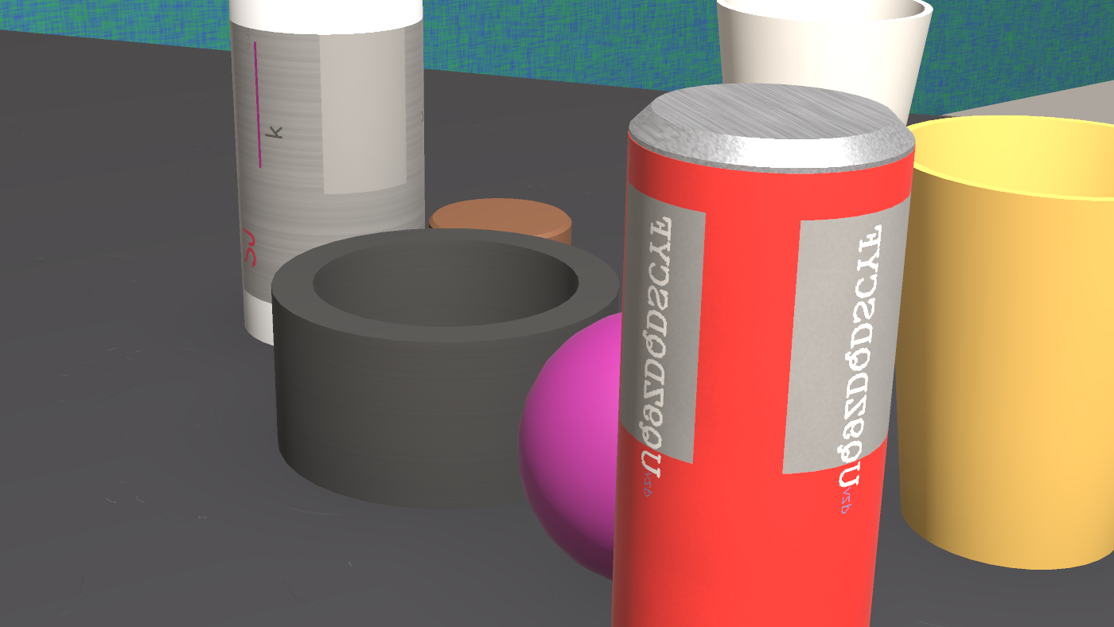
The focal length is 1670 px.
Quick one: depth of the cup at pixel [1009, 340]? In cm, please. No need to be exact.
40

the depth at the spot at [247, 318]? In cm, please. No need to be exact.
57

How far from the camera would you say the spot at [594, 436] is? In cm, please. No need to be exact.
38

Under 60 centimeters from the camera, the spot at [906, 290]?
Yes

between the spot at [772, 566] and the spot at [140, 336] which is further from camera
spot at [140, 336]

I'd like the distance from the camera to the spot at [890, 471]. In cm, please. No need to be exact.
48

